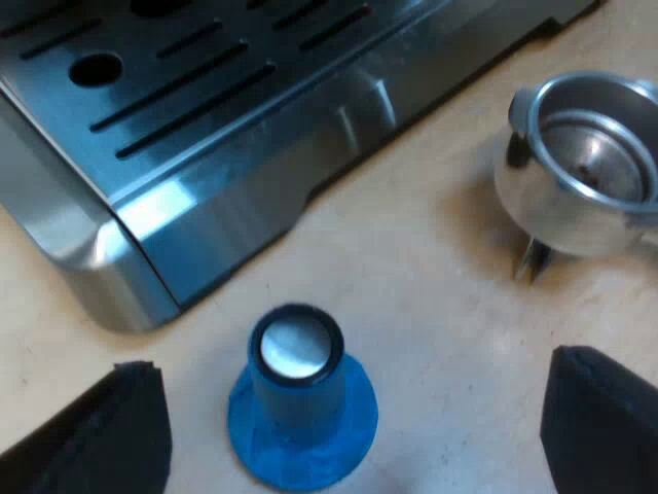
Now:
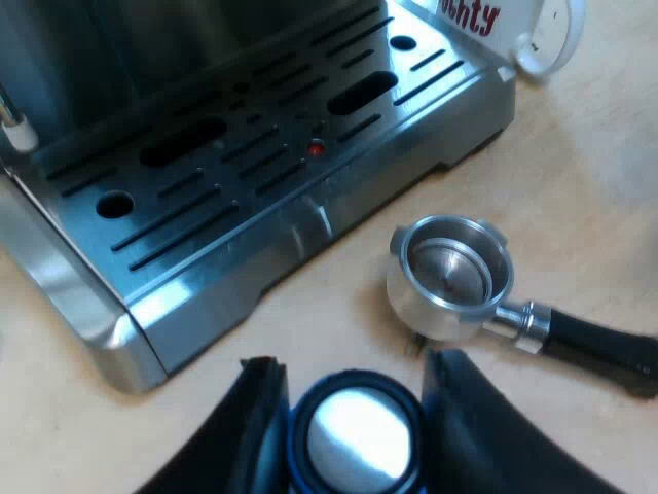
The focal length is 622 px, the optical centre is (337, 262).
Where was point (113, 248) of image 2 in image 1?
[93, 127]
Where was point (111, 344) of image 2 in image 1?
[93, 263]
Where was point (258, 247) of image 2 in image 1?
[305, 125]
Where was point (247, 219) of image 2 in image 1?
[287, 85]
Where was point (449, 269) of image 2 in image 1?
[590, 155]
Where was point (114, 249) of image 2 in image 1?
[94, 128]
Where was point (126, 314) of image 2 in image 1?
[114, 220]
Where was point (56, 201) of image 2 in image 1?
[13, 64]
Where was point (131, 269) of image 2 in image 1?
[118, 155]
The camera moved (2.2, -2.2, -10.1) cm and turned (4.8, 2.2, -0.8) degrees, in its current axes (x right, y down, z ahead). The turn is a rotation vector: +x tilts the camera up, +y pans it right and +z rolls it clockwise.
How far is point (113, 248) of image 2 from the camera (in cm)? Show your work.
Match in image 1: (93, 127)
Lens distortion: small
With the camera's turn undone = (93, 127) rotated by (-4.8, -2.2, 0.8) degrees = (70, 175)
Disparity in y = 175 - 248 = -73 px
Pixels from centre = 175 - 262 = -87 px
Depth = (focal length × move down - pixels from centre × move ahead) / disparity = (622 × (-2.2) - (-87) × (-10.1)) / (-73) = (-1368.4 - 878.7) / (-73) = -2247.1 / (-73) = 30.8 cm
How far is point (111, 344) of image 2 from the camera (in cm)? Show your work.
Match in image 1: (93, 263)
Lens distortion: small
With the camera's turn undone = (93, 263) rotated by (-4.8, -2.2, 0.8) degrees = (64, 312)
Disparity in x = 64 - 111 = -47 px
Pixels from centre = 64 - 337 = -273 px
Depth = (focal length × move right - pixels from centre × move ahead) / disparity = (622 × 2.2 - (-273) × (-10.1)) / (-47) = (1368.4 - 2757.3) / (-47) = -1388.9 / (-47) = 29.6 cm
